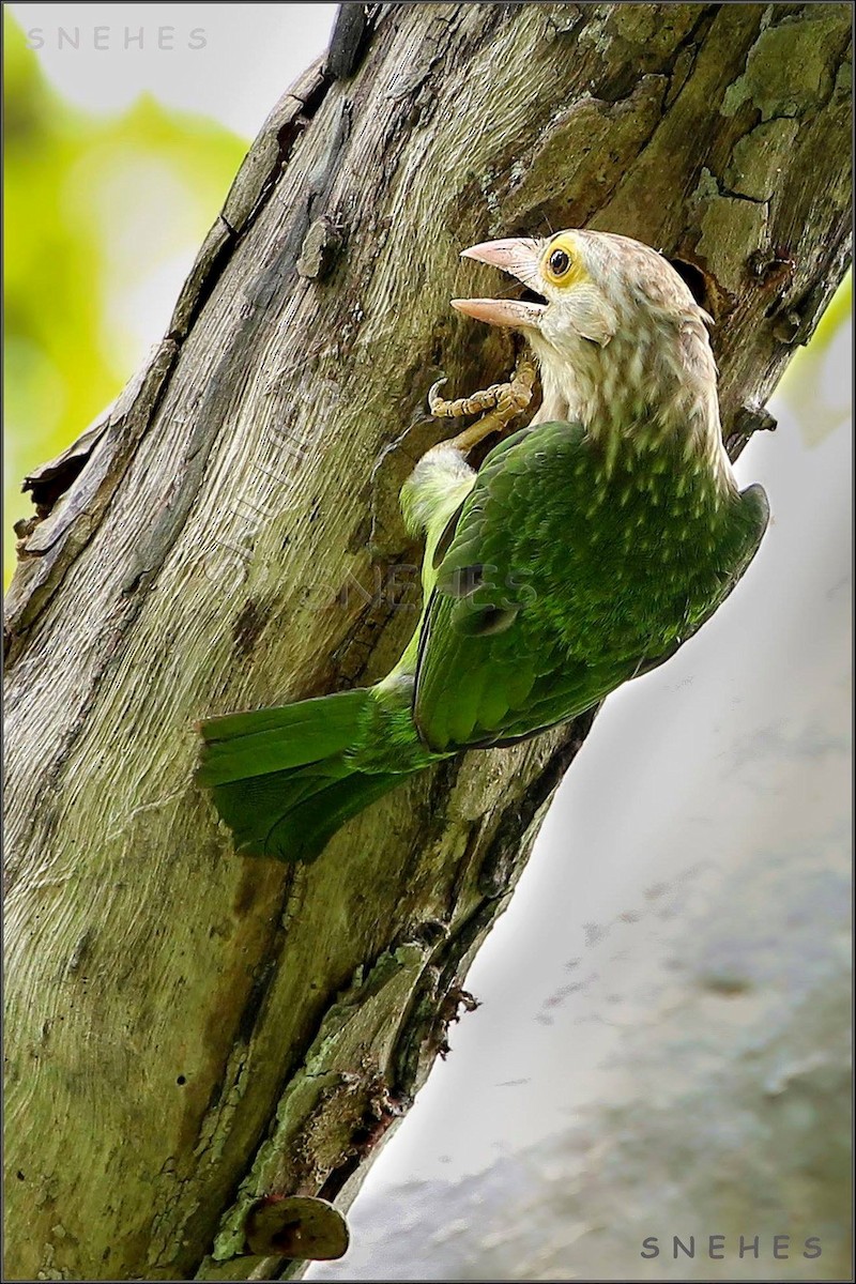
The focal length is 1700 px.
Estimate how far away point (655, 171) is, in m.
0.52
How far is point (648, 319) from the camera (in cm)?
50.2
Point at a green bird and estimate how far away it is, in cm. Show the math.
Pixel: (526, 550)
Edges: (295, 858), (706, 314)
Apparent size = √((706 - 295)² + (858 - 314)²) = 682 px
Physical size ≈ 20.5 cm
Distance from the camera = focal length · physical size / apparent size = 1700 · 20.5 / 682 = 51.1 cm
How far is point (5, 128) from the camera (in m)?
0.59
